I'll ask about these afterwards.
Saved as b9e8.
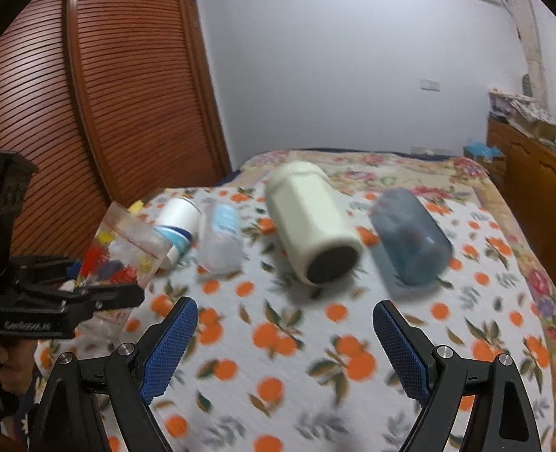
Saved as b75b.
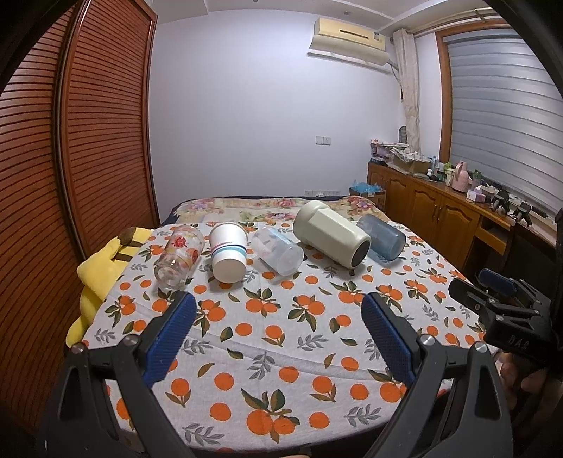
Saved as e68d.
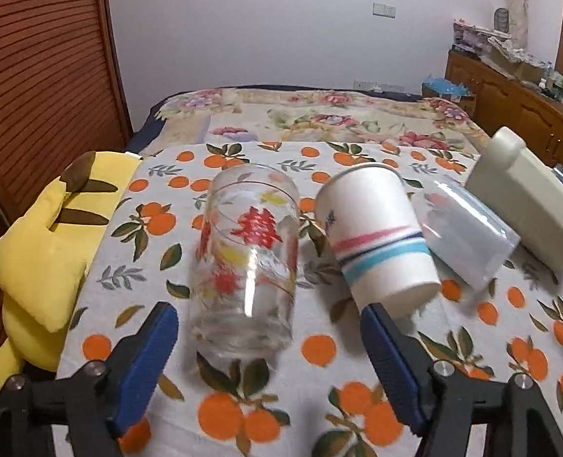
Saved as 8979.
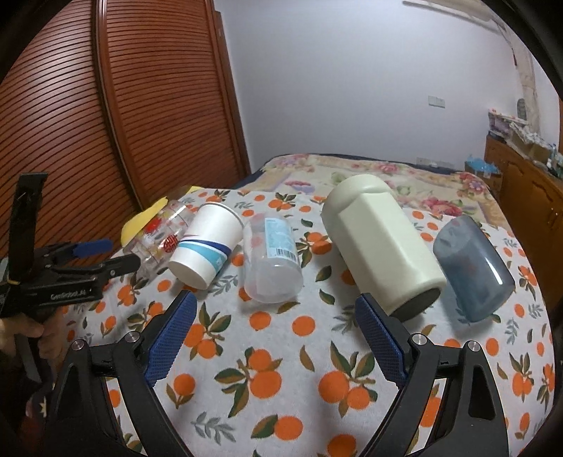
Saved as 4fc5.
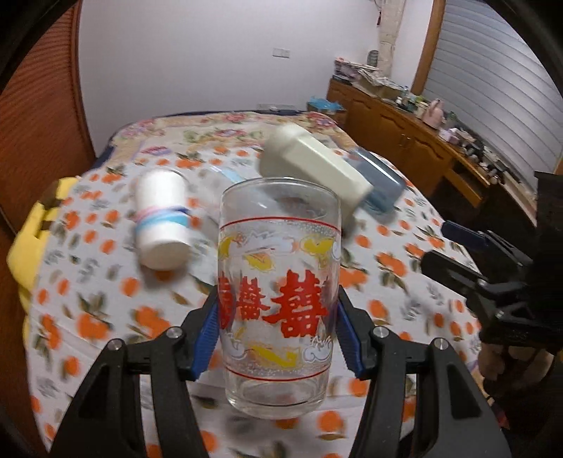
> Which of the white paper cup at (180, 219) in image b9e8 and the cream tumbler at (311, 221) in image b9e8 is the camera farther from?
the white paper cup
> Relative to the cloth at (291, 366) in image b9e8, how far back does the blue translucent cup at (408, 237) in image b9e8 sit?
3.1 centimeters
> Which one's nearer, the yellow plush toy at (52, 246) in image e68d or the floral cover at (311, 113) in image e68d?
the yellow plush toy
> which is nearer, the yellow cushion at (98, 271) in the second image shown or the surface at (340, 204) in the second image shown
the yellow cushion at (98, 271) in the second image shown
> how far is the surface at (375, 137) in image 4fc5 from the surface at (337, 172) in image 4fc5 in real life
162.7 centimeters
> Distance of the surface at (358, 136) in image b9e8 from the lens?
192.3 centimeters
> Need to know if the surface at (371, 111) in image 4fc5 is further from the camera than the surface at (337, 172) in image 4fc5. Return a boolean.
true
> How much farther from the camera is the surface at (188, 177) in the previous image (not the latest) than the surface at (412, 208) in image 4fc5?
57.0 centimeters
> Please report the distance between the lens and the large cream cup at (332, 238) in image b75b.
35.6 centimeters
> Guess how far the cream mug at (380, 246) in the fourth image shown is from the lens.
15.4 centimeters
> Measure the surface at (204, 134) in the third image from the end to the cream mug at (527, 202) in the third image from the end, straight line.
83.2 centimeters
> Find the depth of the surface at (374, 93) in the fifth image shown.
139.3 centimeters
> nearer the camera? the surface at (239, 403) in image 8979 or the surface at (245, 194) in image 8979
the surface at (239, 403) in image 8979
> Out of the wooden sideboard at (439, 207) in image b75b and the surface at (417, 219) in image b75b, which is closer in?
the wooden sideboard at (439, 207) in image b75b
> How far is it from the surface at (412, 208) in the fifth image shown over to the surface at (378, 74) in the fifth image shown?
202.6 centimeters
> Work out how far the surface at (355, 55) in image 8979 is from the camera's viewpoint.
129.1 centimeters
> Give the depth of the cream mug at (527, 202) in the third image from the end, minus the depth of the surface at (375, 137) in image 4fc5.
-130.7 centimeters
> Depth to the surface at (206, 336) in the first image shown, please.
20.3 centimeters
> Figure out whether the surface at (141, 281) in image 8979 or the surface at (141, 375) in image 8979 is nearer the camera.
the surface at (141, 375) in image 8979
